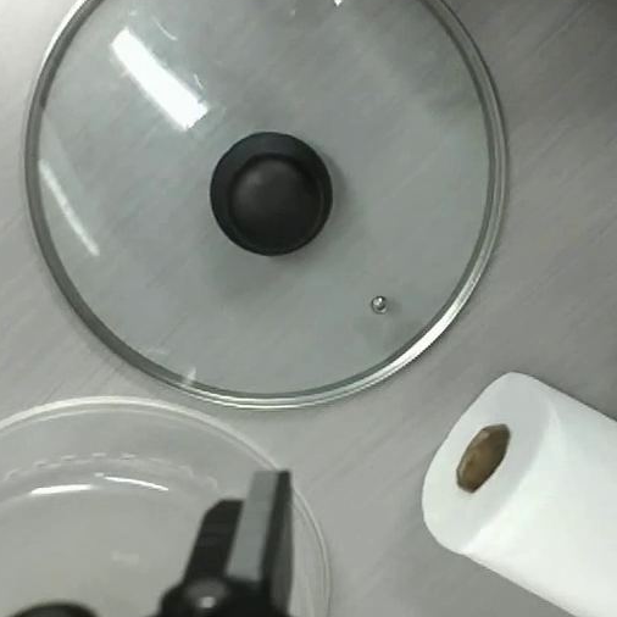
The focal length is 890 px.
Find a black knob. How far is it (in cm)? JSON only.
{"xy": [268, 174], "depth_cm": 42.2}
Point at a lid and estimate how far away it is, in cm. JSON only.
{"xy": [268, 126], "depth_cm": 46.2}
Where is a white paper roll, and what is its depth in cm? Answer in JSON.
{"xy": [599, 522], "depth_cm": 45.4}
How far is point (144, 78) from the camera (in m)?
0.446
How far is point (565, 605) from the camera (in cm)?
48.7
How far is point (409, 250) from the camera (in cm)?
49.6
